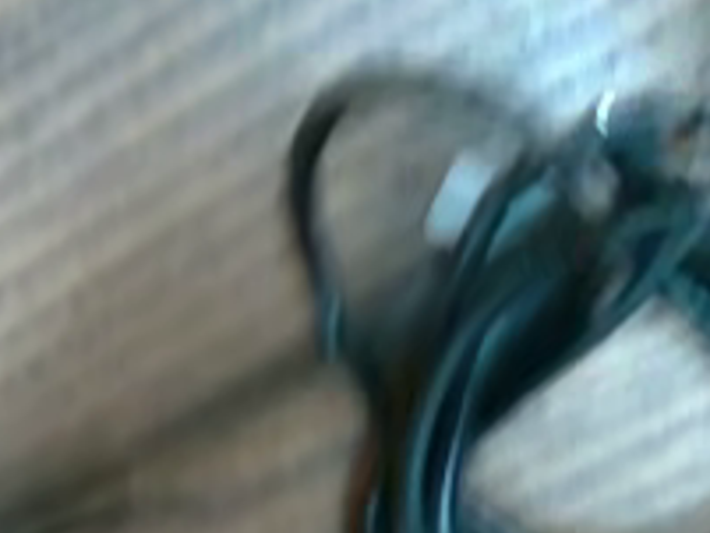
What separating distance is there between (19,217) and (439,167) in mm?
70

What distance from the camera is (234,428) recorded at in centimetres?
20.7

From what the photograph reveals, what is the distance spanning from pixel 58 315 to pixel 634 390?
10.0cm

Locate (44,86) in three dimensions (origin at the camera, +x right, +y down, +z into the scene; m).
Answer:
(-0.049, -0.029, 0.204)

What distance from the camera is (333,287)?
0.671 feet

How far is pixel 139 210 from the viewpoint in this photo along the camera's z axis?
0.205 m

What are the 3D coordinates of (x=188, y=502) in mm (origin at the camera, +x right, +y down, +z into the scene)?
(-28, 42, 208)

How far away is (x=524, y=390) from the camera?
199mm

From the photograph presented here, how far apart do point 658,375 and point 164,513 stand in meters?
0.091

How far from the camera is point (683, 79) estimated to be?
0.199 meters

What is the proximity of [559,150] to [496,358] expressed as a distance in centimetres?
3.8

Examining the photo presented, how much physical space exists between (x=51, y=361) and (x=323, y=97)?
6.4cm

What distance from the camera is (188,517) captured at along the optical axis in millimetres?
208

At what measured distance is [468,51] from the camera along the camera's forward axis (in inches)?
7.90

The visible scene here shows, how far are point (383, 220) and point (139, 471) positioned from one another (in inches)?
2.39

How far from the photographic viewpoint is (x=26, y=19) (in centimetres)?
20.4

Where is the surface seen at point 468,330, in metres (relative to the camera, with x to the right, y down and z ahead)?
(0.019, 0.011, 0.194)

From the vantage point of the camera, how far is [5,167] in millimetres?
206
